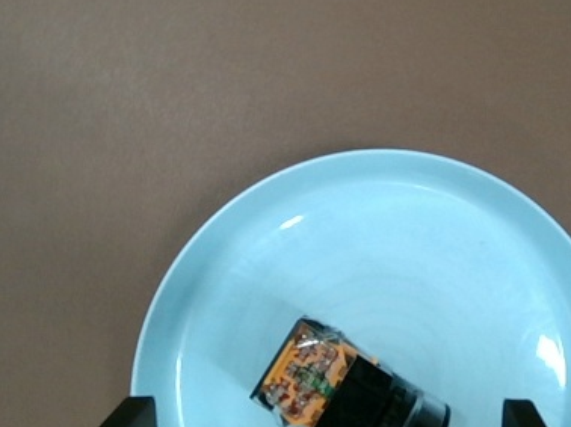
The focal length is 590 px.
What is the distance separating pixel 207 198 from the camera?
0.804ft

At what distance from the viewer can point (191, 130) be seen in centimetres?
24.7

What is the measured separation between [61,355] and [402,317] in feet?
0.446

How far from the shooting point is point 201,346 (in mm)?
236

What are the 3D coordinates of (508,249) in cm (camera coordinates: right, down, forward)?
(9.1, 1.5, 22.9)

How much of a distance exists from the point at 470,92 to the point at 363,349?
11.6cm

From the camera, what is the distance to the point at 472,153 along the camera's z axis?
239mm

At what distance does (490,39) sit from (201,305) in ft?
0.536

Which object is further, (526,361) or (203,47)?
(203,47)

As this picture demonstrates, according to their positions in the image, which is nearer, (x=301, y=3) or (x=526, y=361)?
(x=526, y=361)

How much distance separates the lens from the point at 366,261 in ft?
0.772

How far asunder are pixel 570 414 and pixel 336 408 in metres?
0.098

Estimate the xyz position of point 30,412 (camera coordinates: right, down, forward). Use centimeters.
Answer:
(-9.8, 7.8, 24.3)

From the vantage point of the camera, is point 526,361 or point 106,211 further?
point 106,211

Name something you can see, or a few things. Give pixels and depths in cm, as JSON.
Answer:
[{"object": "plate", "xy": [378, 219], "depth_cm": 23.5}, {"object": "switch", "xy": [346, 397], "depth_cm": 20.3}]

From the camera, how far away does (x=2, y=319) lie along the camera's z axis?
24.7 centimetres

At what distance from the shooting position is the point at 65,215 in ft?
0.814

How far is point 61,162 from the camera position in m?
0.250
